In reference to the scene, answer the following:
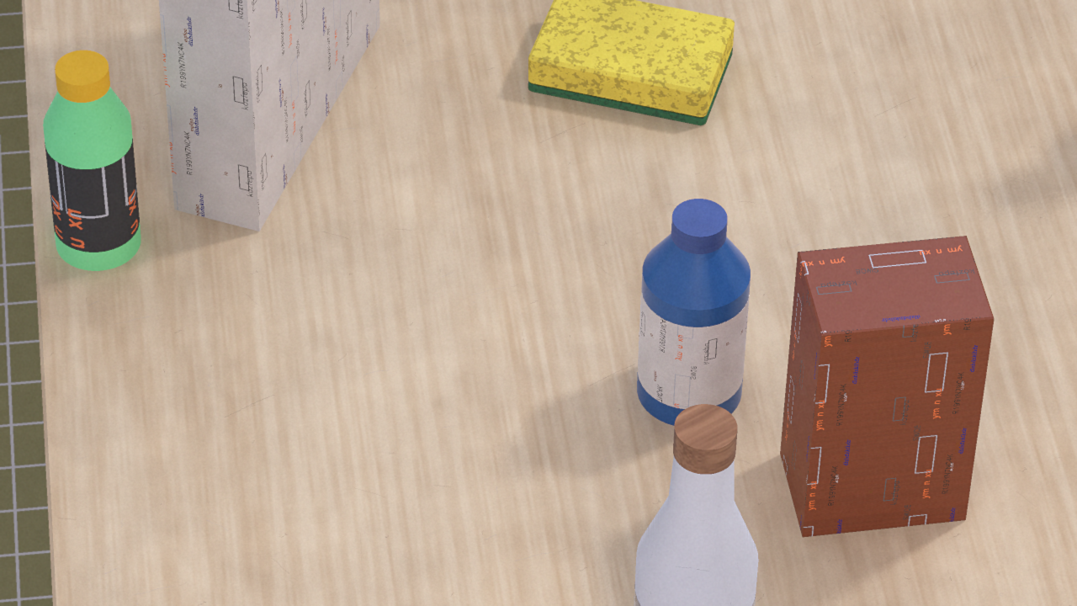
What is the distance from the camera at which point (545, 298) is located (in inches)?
85.11

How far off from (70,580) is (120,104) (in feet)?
0.93

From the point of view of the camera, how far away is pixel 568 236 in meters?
2.20

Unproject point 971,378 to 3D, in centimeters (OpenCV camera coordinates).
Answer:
(22.7, 4.0, 196.3)

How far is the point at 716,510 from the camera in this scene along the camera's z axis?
1.79 m

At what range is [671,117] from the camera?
7.446ft

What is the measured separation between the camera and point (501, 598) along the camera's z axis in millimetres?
2000

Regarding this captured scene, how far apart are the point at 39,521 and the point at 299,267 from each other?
1072mm

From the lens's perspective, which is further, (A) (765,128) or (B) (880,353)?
(A) (765,128)

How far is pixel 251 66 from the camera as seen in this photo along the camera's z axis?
2.11 meters

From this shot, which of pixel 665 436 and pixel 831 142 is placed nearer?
pixel 665 436

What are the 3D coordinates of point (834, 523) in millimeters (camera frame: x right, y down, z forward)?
(160, 119, 2028)

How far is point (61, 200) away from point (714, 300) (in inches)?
15.39

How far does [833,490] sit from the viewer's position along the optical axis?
200.9 centimetres

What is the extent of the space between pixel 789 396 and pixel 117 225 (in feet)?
1.34

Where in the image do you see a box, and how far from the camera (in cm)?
[884,385], 195.6 cm

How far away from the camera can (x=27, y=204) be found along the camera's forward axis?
3.47 metres
